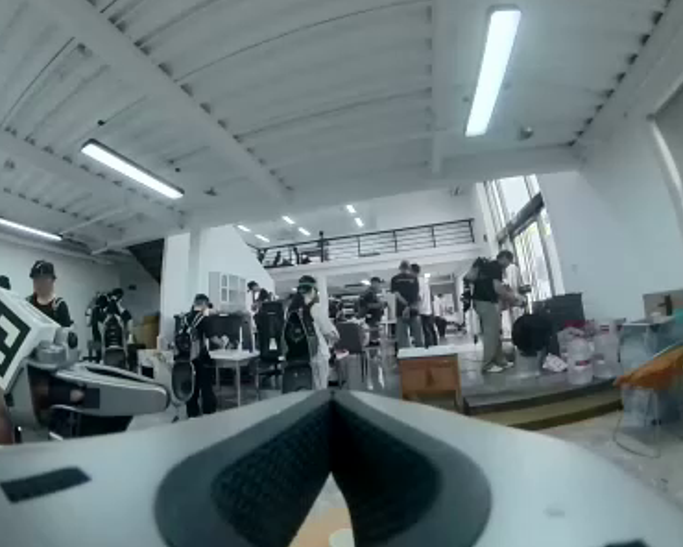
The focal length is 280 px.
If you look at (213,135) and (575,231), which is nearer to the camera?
(213,135)

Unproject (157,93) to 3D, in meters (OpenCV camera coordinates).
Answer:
(-1.324, -1.273, 1.498)

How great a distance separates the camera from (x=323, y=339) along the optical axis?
98.46 inches

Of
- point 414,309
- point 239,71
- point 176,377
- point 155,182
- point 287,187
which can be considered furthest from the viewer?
point 414,309

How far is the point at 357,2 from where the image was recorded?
1180mm

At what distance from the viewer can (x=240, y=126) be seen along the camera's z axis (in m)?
2.220

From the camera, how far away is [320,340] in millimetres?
2455

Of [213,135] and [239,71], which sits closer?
[239,71]

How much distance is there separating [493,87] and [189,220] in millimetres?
4198

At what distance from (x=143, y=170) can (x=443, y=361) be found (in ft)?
11.451

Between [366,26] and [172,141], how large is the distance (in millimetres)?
2051

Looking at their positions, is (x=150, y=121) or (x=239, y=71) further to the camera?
(x=150, y=121)

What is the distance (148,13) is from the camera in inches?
38.62

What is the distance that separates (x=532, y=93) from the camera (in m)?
1.922

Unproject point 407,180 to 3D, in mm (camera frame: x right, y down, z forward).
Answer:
(832, -1160, 3292)

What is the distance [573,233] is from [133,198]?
619.5 centimetres

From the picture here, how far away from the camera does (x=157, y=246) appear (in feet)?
14.900

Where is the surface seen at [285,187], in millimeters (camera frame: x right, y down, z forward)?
(-757, -1152, 3538)

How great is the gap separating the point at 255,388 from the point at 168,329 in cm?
180.3

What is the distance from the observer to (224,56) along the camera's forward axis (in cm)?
144.6

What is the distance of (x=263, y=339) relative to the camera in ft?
12.550

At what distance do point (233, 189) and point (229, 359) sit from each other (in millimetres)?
2197

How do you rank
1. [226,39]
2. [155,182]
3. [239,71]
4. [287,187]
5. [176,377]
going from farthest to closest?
[287,187] → [176,377] → [155,182] → [239,71] → [226,39]
